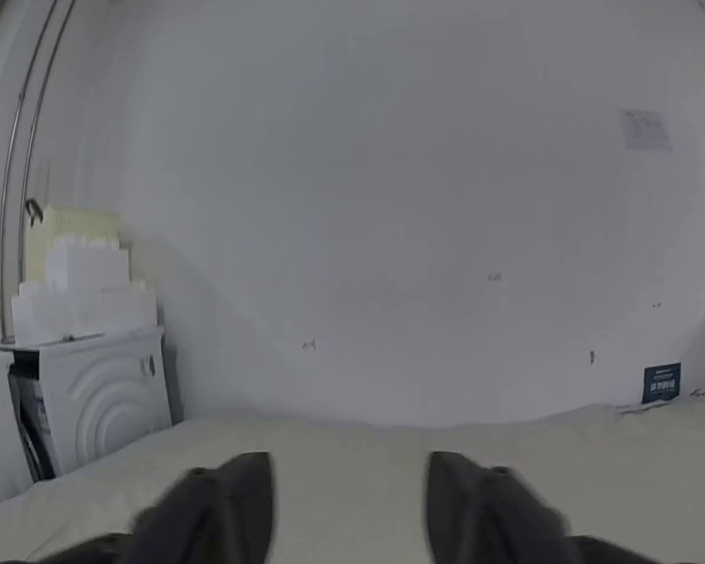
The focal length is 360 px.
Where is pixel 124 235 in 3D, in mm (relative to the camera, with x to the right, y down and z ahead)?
(-1085, -235, 1467)

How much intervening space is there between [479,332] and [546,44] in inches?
43.50

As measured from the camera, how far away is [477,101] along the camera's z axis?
108.7cm

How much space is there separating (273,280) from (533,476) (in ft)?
3.351

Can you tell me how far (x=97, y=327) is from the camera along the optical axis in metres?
0.981

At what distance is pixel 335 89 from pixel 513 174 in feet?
2.330

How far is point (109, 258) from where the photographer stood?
42.31 inches

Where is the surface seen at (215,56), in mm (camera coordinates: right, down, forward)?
(-622, -1048, 1352)

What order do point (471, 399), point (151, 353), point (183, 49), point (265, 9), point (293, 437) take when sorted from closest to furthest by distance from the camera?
point (293, 437), point (471, 399), point (151, 353), point (265, 9), point (183, 49)

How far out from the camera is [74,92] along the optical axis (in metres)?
1.498

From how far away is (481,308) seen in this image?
1084 millimetres

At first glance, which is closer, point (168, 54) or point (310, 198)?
point (310, 198)

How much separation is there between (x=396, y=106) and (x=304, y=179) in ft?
1.381

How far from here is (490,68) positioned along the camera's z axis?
1.072m

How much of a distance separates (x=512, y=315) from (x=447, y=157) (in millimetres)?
557

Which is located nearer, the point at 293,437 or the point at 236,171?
the point at 293,437

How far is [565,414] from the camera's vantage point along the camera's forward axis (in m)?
0.959

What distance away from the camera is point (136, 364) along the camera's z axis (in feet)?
3.589

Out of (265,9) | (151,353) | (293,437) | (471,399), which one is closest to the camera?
(293,437)

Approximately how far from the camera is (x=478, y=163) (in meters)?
1.090

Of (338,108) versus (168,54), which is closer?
(338,108)

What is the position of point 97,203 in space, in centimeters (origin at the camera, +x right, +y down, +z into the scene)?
(-133.7, -43.1, 153.0)

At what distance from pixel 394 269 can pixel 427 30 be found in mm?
938
